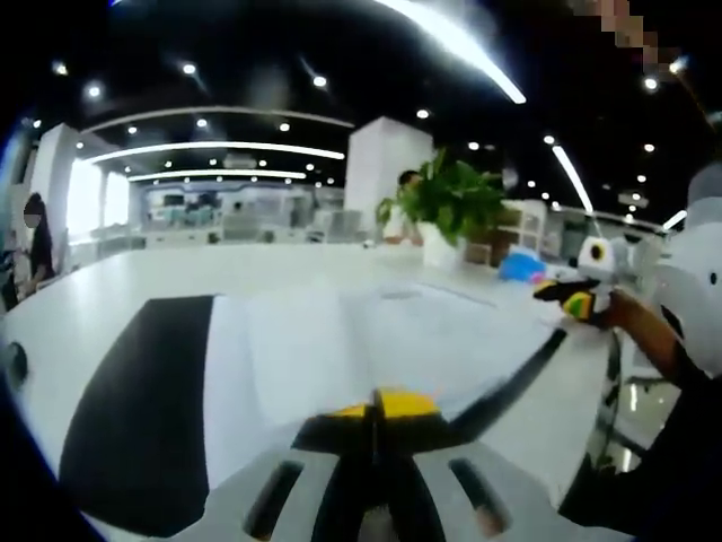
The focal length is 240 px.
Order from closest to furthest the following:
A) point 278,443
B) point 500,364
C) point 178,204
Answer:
1. point 278,443
2. point 500,364
3. point 178,204

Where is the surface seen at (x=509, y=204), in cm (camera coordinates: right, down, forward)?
(43.8, -23.0, 63.8)

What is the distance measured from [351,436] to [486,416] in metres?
0.090

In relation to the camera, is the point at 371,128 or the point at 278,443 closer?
the point at 278,443

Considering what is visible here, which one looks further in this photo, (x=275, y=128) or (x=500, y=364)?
(x=275, y=128)

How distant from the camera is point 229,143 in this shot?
3791 millimetres

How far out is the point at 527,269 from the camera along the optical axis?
0.533m

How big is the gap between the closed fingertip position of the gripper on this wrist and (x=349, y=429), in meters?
0.035

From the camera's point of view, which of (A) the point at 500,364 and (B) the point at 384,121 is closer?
(A) the point at 500,364

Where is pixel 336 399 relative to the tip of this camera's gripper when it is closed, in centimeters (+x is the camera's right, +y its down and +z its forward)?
(-1.9, 2.7, 1.4)

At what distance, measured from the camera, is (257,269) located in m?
0.500

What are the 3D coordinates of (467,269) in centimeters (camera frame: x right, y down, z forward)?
(30.2, -2.8, 70.1)

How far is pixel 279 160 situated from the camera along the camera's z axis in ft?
15.460

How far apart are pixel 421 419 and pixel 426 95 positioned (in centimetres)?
369.1

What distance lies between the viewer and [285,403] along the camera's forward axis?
0.418ft

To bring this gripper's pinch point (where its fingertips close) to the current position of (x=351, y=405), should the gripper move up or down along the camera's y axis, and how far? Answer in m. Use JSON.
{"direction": "down", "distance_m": 0.027}

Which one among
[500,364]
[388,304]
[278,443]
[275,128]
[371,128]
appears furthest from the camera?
[275,128]

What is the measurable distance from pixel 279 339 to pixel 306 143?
5311 mm

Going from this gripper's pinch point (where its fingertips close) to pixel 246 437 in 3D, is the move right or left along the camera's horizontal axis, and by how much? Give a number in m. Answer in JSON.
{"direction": "left", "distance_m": 0.063}

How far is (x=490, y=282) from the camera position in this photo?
534 mm

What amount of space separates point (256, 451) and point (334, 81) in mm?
3633

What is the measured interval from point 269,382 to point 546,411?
0.659ft

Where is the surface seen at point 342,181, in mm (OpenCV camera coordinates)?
(-653, -2282, 5309)

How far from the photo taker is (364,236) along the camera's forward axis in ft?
9.557

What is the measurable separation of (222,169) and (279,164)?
1347mm

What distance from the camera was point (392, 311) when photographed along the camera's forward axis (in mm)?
310

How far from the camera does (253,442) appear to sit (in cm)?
9.2
